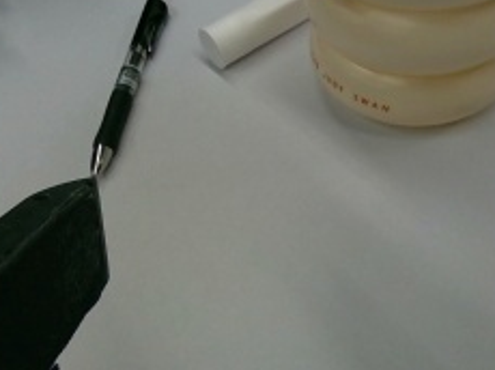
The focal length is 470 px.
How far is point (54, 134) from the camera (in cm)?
25.5
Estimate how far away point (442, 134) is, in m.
0.221
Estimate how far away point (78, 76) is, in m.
0.282
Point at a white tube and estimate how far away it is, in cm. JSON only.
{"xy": [272, 13], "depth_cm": 26.2}
